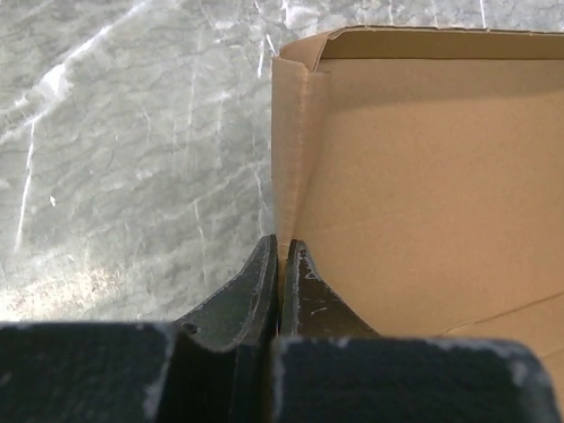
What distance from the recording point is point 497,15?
311 millimetres

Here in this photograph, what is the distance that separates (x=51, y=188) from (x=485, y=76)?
19.1 centimetres

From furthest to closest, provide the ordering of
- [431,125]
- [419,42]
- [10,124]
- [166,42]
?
[166,42]
[10,124]
[431,125]
[419,42]

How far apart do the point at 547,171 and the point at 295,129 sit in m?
0.150

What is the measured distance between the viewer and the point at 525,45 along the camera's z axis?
0.168 meters

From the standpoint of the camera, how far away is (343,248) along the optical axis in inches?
6.79

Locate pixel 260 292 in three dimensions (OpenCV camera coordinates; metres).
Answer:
(-0.005, 0.017, 0.098)

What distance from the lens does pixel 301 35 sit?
258 mm

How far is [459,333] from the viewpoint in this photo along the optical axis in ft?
0.696

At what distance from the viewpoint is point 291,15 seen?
0.853ft

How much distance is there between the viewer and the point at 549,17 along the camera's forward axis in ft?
1.073

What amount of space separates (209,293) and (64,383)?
0.571 feet

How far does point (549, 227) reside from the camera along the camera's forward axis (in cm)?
21.9

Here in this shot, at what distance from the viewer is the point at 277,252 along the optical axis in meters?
0.130

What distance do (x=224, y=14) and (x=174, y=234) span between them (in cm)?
12.9

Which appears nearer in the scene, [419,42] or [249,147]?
[419,42]

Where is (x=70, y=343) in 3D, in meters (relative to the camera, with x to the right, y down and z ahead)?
(-0.016, 0.010, 0.034)

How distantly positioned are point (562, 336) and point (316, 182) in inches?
6.39

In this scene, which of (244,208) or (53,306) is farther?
(244,208)

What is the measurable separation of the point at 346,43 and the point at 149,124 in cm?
11.8

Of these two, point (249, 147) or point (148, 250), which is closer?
point (148, 250)

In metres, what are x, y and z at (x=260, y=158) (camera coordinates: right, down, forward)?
(-0.011, -0.028, 0.229)

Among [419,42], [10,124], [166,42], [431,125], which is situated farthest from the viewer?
[166,42]
